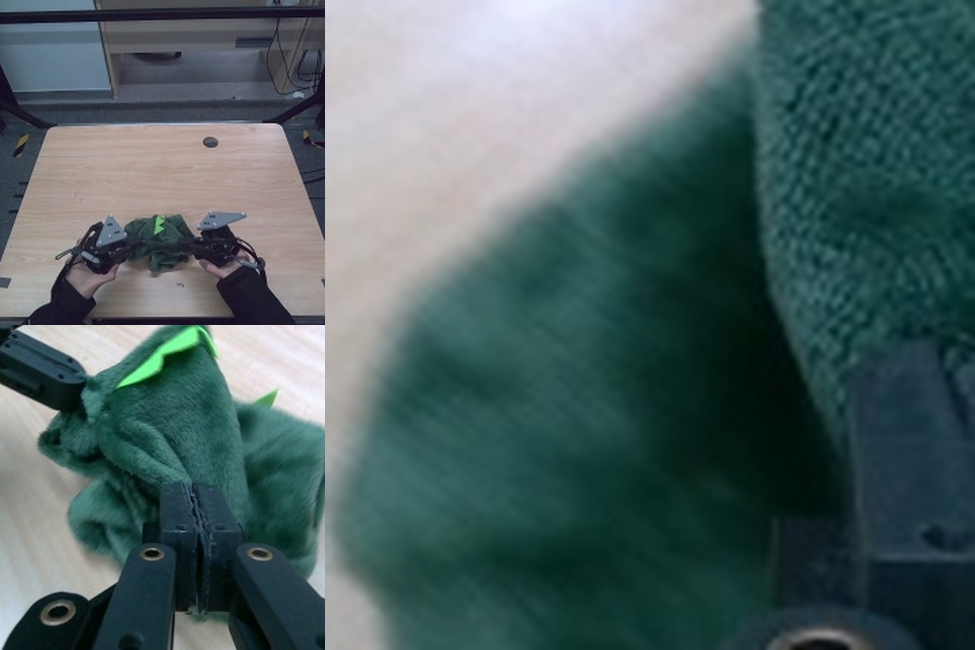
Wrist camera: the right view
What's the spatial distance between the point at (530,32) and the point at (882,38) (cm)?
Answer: 16.6 centimetres
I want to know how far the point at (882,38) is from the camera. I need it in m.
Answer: 0.101 metres
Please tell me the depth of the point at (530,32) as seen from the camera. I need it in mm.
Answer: 259 millimetres
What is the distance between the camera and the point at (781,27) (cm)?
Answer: 10.6 centimetres
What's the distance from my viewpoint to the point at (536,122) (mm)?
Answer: 245 millimetres
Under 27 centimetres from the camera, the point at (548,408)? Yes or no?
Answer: yes
